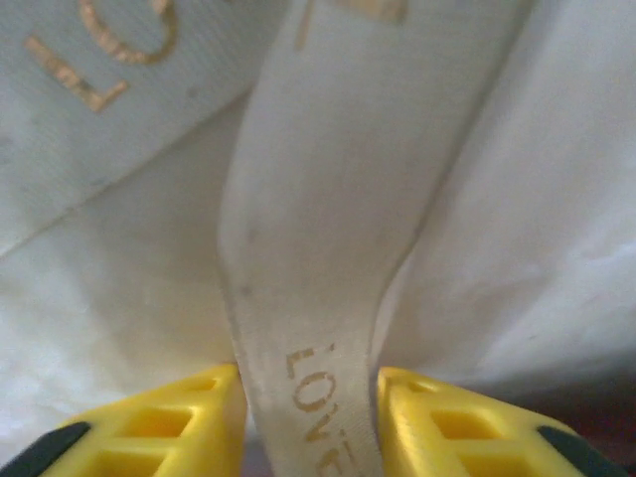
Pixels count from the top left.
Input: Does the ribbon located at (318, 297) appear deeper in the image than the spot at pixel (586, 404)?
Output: No
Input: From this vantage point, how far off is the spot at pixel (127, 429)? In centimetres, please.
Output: Roughly 6.5 cm
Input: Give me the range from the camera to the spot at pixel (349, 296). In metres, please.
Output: Roughly 0.069 m
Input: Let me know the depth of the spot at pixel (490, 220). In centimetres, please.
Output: Roughly 6.1 cm
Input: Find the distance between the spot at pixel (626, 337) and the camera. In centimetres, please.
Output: Roughly 9.3 cm
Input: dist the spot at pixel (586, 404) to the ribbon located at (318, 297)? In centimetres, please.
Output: Roughly 10.8 cm
